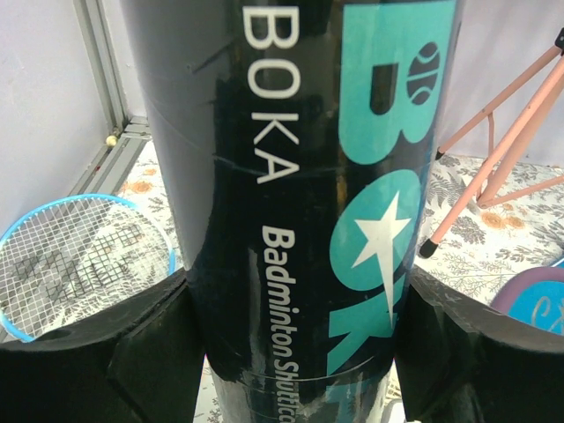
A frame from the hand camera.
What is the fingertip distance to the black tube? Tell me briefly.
The gap from the gripper tips to the black tube is around 9.7cm.
